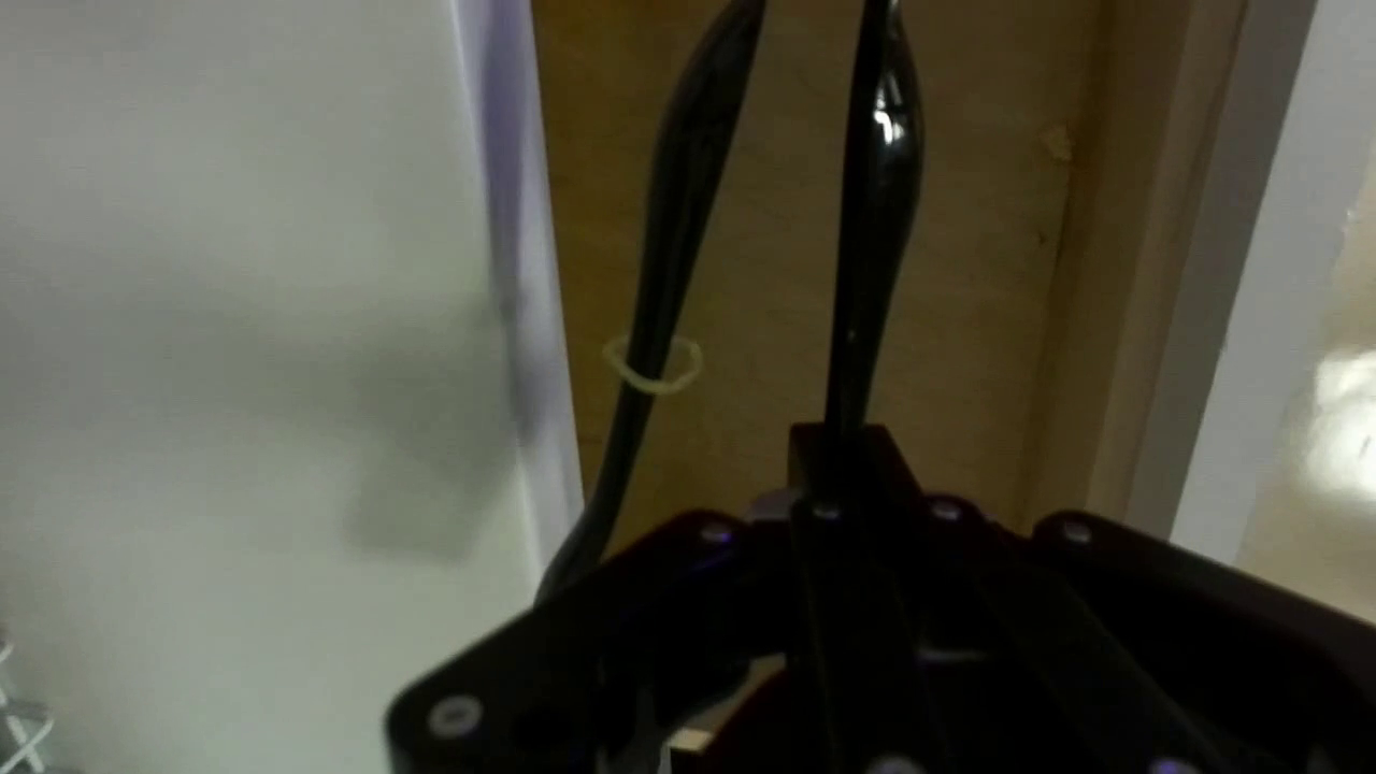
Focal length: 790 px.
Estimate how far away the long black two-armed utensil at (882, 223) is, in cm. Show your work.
Real span ~ 1.2 cm
Opposite edges: (840, 220), (910, 225)
Apparent span = sqrt((910 - 840)**2 + (225 - 220)**2) = 70 px
Depth = focal length * real span / apparent span = 790 * 1.2 / 70 = 13.5 cm
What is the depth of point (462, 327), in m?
0.20
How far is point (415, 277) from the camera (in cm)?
19.1
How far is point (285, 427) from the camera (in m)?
0.22
